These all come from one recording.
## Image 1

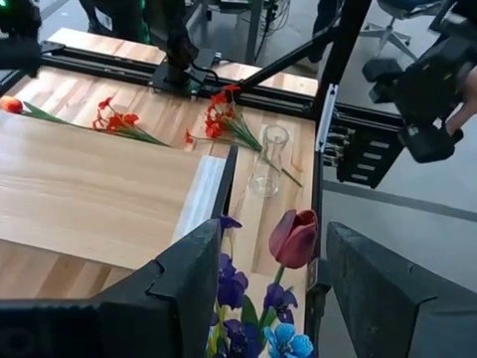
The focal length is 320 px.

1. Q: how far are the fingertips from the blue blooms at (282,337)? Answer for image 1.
5.4 in
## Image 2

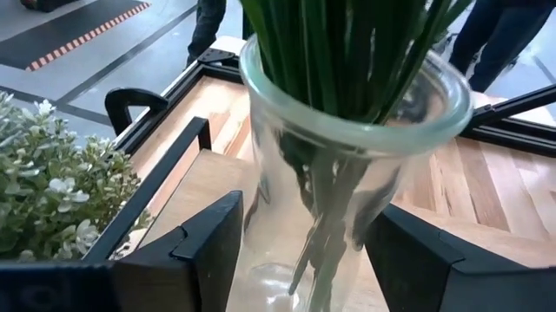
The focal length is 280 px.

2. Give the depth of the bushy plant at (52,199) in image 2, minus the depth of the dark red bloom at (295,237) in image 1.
-3.5 in
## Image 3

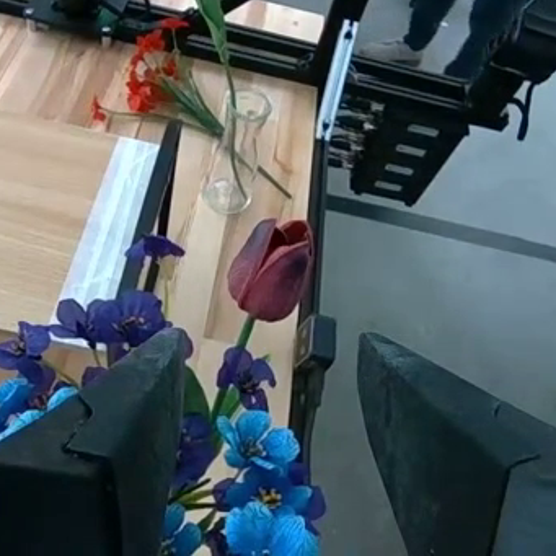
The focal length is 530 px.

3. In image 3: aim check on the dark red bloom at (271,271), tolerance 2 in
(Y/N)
Y
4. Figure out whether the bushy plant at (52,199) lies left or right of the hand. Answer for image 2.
left
